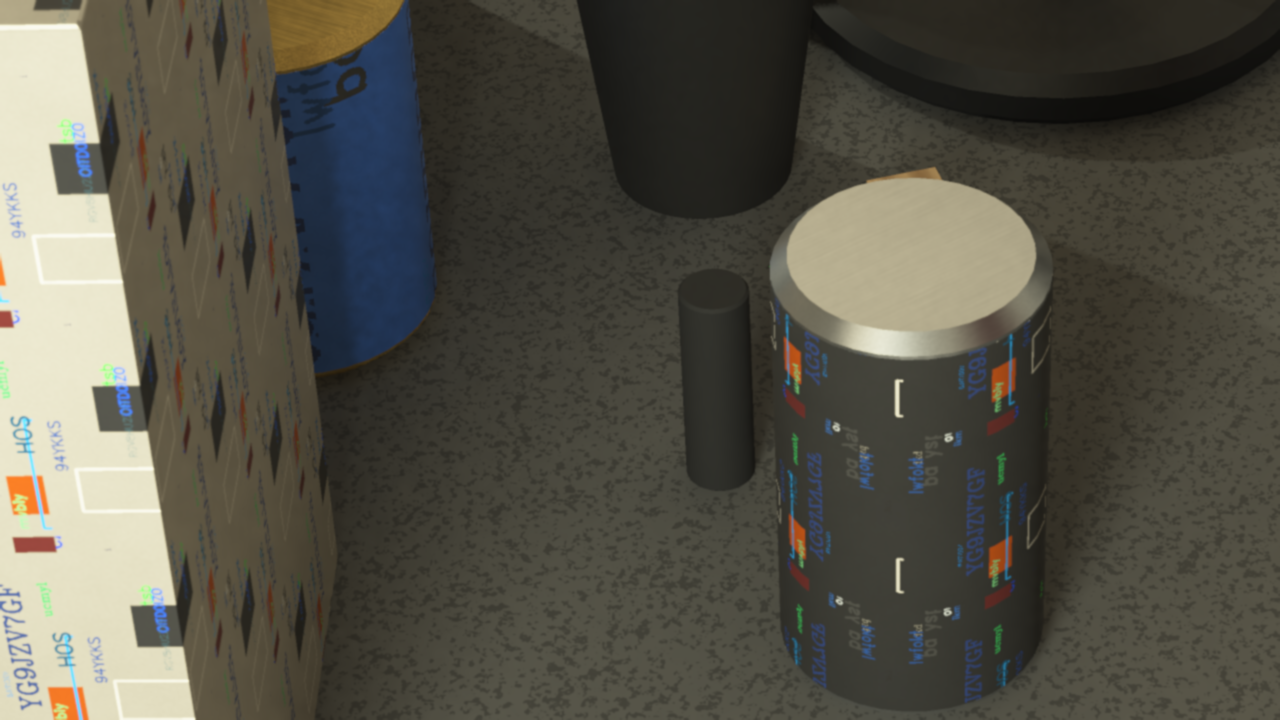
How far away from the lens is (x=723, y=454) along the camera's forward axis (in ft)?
3.349

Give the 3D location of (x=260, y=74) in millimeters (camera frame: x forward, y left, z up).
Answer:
(895, 87, 65)

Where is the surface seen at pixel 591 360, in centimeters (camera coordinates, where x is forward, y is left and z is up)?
(107.4, 1.3, 0.0)

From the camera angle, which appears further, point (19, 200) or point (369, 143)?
point (369, 143)

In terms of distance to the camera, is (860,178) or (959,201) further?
(860,178)

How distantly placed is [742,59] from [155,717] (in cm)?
34.6

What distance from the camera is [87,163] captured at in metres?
0.708

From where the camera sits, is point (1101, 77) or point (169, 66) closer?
point (169, 66)

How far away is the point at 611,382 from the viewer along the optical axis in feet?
3.499

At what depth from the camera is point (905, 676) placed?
37.36 inches

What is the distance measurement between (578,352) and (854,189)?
0.555ft

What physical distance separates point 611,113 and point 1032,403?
0.771ft

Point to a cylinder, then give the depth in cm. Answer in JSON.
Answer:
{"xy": [717, 379], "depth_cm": 100.5}

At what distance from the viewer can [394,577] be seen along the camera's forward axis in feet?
3.313

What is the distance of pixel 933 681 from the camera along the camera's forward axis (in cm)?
95.0

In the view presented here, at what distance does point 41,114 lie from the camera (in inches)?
27.62

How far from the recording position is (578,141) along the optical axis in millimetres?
1153

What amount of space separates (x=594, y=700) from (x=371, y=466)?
110mm
